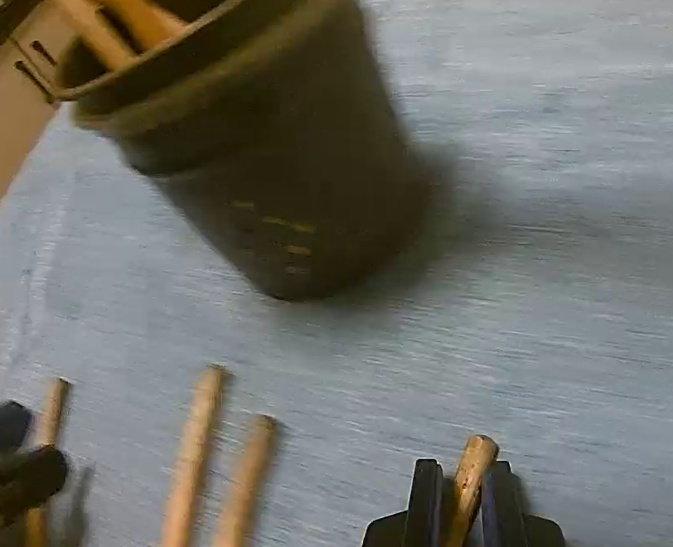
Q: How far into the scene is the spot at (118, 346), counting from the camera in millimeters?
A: About 198 mm
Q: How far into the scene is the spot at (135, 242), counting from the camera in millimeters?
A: About 226 mm
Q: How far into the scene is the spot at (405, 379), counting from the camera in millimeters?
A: About 143 mm
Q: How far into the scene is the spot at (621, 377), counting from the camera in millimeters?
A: About 118 mm
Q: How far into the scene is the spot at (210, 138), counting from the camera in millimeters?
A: About 106 mm
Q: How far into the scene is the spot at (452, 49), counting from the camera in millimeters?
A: About 214 mm
